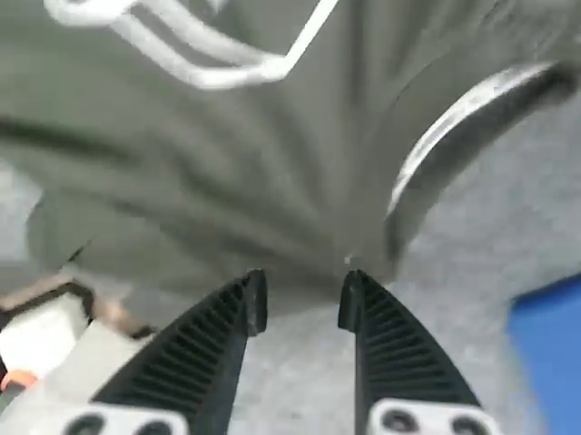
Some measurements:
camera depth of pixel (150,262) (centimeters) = 23
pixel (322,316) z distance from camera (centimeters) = 24
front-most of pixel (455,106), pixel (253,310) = pixel (253,310)
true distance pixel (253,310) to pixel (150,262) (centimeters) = 13
